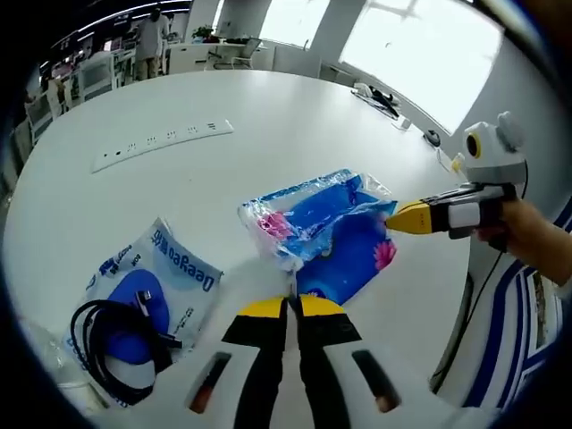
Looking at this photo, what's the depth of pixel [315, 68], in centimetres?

About 126.4 cm

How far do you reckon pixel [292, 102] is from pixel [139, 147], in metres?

About 0.462 m

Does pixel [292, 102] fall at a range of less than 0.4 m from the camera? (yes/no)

No

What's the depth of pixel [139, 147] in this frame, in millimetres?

About 241 mm

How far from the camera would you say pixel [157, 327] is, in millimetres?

About 112 mm

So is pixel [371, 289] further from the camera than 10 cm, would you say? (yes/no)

Yes

